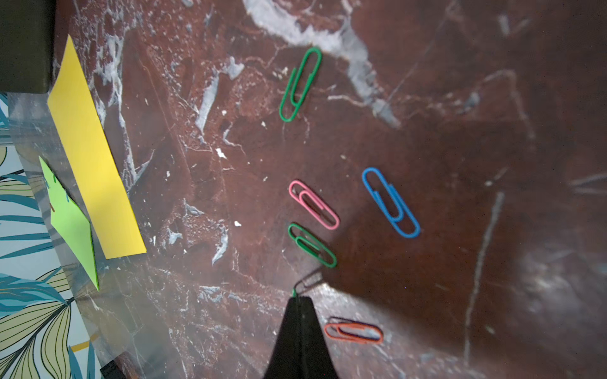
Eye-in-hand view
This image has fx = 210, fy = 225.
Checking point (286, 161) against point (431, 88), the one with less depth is point (431, 88).
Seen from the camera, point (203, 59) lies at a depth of 11.6 cm.
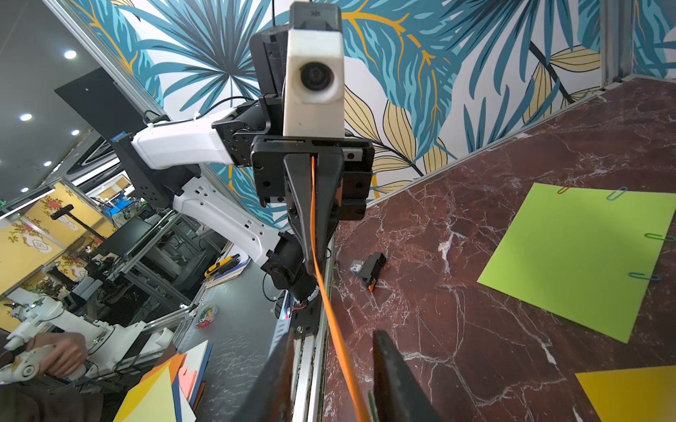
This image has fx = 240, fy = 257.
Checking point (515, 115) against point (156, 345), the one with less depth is point (515, 115).
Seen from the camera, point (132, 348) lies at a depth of 83.5 cm.
